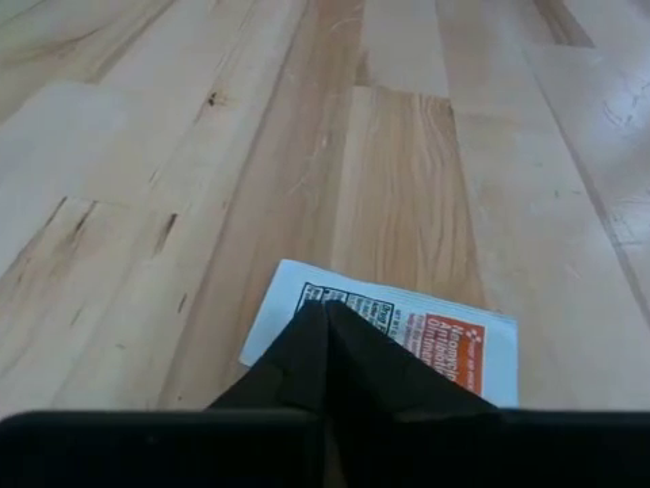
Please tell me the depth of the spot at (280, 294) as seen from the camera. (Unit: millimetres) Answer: About 129 mm.
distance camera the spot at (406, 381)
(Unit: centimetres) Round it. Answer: About 7 cm.
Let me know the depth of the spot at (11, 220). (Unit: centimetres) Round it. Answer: About 13 cm.
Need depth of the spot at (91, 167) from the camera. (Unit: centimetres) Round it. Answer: About 15 cm.
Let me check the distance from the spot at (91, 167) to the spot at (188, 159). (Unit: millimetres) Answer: About 35 mm.
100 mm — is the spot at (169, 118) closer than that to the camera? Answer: No.
